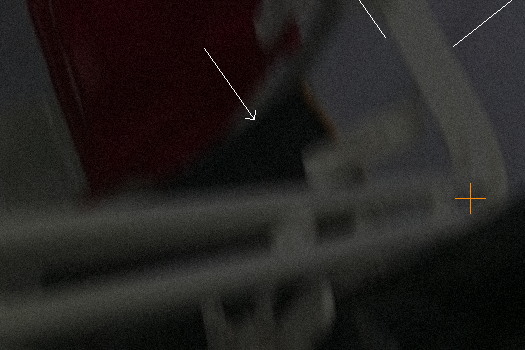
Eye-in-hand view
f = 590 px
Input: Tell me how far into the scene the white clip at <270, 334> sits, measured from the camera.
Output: About 6.2 in.
